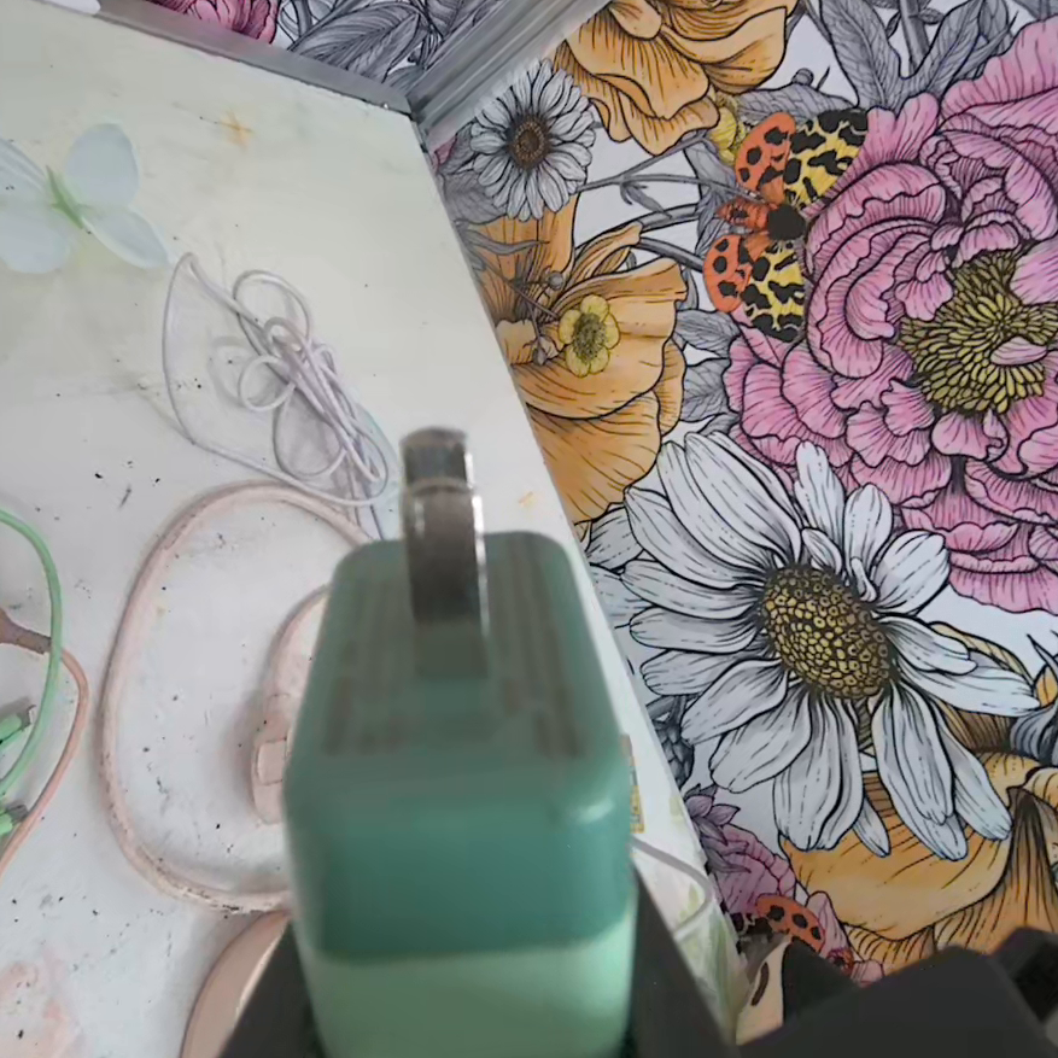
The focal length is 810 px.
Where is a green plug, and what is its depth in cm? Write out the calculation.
Position in the image: (460, 785)
Edge pixels: (287, 826), (629, 809)
Size in pixels = √((629 − 287)² + (826 − 809)²) = 342 px
Actual size ≈ 2.5 cm
Distance = focal length × actual size ÷ size in pixels = 810 × 2.5 ÷ 342 = 5.9 cm
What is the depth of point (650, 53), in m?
0.644
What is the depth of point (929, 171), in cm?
54.6
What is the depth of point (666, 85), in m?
0.640
